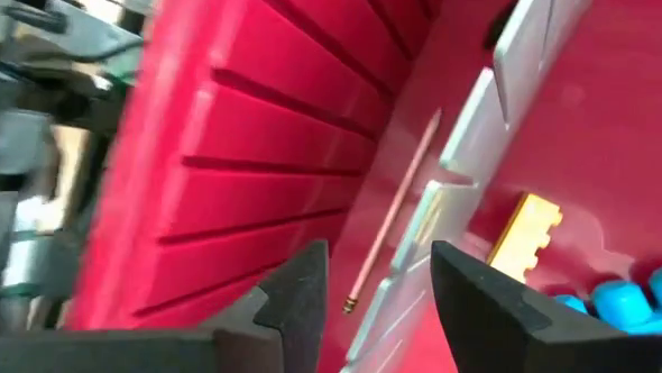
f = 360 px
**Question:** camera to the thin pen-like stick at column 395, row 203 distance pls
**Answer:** 298 millimetres

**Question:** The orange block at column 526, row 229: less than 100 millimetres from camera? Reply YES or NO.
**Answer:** NO

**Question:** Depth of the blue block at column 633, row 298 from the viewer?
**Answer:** 213 millimetres

